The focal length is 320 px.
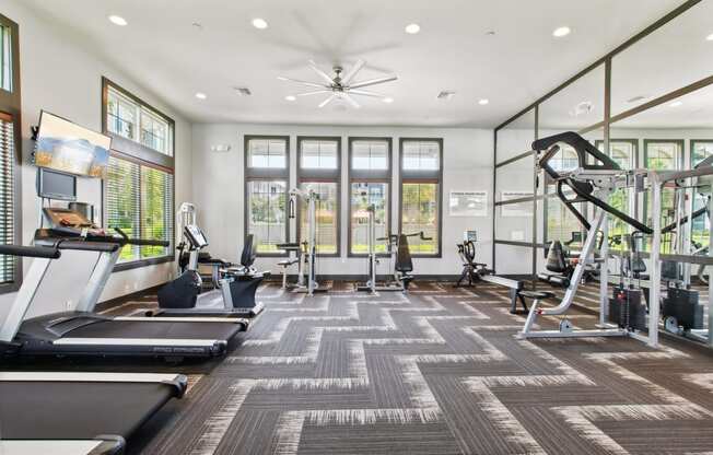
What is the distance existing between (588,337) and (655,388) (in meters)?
1.23

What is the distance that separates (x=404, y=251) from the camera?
6.35 metres

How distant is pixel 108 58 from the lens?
174 inches

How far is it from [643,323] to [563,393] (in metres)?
2.11

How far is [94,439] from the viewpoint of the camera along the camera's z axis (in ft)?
4.89

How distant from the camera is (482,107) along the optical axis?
6117 millimetres

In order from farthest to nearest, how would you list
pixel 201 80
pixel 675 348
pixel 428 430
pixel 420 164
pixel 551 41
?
pixel 420 164 → pixel 201 80 → pixel 551 41 → pixel 675 348 → pixel 428 430

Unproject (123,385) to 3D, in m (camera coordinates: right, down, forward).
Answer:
(-1.51, 1.02, 2.05)

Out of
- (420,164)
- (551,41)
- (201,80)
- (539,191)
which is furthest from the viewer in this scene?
(420,164)

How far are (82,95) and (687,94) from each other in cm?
725

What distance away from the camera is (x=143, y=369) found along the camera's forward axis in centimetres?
270

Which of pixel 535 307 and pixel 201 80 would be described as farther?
pixel 201 80

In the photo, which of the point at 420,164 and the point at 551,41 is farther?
the point at 420,164

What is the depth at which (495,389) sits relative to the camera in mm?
2387

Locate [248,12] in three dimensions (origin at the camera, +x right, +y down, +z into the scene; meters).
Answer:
(-1.16, -2.31, 3.40)

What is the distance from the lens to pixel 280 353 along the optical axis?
305 centimetres

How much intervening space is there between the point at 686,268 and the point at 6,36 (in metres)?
7.75

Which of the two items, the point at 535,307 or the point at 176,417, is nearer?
the point at 176,417

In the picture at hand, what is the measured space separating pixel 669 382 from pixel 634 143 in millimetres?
3441

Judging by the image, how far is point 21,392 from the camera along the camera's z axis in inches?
76.7

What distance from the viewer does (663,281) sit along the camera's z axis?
4.32 meters

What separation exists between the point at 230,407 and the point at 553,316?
4.31 metres

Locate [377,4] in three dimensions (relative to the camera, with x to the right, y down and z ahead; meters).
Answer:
(0.22, -2.29, 3.26)
